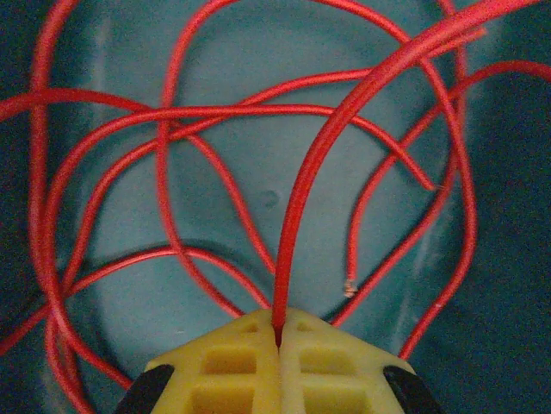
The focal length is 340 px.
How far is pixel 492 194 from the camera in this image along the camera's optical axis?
116 millimetres

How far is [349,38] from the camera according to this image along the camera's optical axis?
0.117 meters

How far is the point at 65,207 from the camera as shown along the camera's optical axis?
0.360 feet

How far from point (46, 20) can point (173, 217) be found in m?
0.066

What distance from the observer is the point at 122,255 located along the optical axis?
0.384 feet

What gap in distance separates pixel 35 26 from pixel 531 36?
15.0 cm

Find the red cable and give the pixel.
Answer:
(297,216)

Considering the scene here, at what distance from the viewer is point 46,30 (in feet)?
0.288

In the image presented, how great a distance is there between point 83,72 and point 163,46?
2.6 centimetres

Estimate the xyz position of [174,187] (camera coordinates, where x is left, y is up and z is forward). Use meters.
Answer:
(0.034, 0.007, 0.116)

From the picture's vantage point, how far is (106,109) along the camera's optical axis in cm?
10.9

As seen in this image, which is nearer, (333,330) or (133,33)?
(333,330)

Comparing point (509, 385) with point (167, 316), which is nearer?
point (509, 385)

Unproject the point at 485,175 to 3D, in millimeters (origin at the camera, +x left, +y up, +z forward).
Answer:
(-75, 11, 119)

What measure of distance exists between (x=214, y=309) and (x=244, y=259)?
0.022 m

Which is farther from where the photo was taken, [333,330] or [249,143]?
[249,143]

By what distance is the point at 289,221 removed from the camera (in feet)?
0.232

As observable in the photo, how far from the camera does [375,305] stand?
13.4 cm
